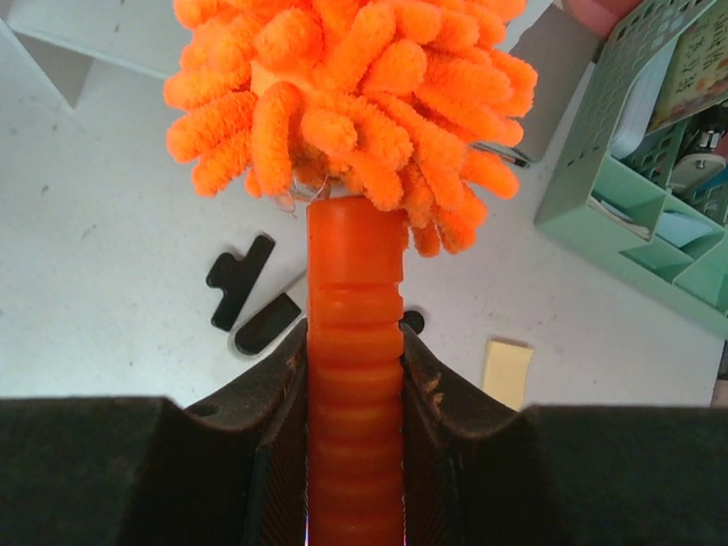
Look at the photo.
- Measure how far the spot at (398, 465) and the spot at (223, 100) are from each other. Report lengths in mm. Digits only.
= 92
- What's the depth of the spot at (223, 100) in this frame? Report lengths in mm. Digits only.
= 95
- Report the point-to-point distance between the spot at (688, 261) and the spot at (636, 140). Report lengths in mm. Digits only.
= 150
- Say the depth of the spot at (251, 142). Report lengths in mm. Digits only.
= 93
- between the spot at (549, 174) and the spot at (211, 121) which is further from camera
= spot at (549, 174)
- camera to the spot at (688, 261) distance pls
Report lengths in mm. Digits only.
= 499
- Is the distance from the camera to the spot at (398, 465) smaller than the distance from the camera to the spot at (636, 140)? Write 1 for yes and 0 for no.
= 1
